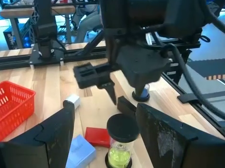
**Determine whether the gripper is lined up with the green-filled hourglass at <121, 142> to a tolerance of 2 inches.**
no

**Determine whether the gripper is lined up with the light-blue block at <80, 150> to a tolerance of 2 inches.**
no

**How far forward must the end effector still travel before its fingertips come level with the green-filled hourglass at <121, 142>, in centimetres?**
6.5 centimetres

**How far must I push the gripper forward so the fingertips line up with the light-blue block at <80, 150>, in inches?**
4.3 inches

